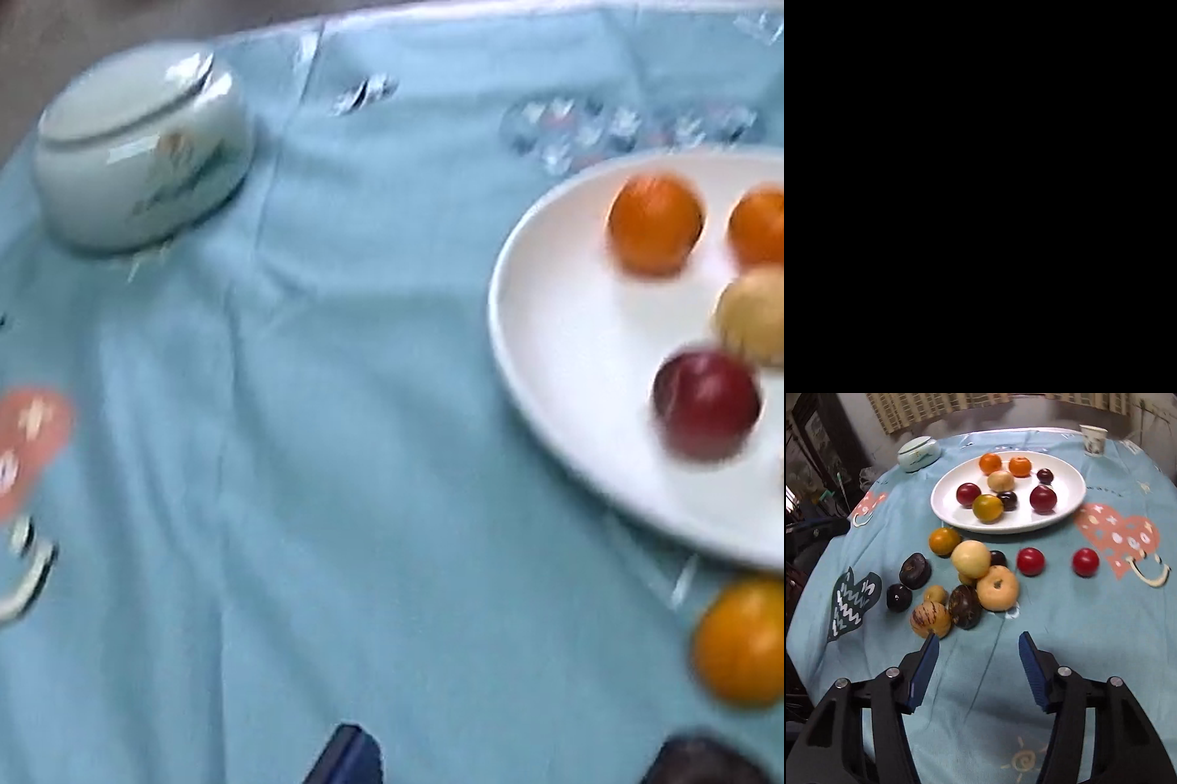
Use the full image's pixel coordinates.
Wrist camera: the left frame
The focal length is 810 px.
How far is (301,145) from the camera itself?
0.49m

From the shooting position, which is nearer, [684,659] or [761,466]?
[684,659]

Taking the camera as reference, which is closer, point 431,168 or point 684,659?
point 684,659

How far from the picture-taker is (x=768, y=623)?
21.0cm

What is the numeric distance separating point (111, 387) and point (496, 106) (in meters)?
0.30

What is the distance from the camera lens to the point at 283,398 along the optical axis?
1.124 feet

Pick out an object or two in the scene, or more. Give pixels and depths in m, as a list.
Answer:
- pale lidded ceramic jar (145, 149): 0.409 m
- white oval plate (580, 353): 0.325 m

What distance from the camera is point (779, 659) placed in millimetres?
206

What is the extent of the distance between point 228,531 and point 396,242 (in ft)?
0.58

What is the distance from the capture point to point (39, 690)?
0.854ft

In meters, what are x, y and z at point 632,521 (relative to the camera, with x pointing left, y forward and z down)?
(-0.085, 0.274, 0.045)

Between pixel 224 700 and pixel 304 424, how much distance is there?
120 millimetres

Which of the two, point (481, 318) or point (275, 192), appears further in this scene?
point (275, 192)

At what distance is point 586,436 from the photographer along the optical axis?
0.945ft

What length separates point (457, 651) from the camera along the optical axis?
0.25 meters

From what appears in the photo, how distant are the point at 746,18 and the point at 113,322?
1.737 ft

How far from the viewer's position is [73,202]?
1.388ft

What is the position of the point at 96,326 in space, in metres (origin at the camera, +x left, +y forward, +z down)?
(0.155, 0.400, -0.037)
